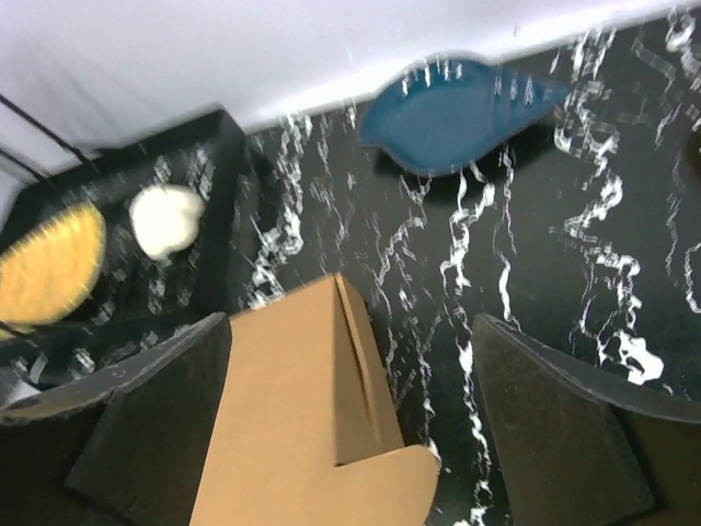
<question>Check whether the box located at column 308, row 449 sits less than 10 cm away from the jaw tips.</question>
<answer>No</answer>
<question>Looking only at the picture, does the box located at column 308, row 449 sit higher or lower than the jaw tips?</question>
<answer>Lower</answer>
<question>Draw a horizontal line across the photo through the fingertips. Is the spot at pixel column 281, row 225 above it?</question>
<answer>Yes</answer>
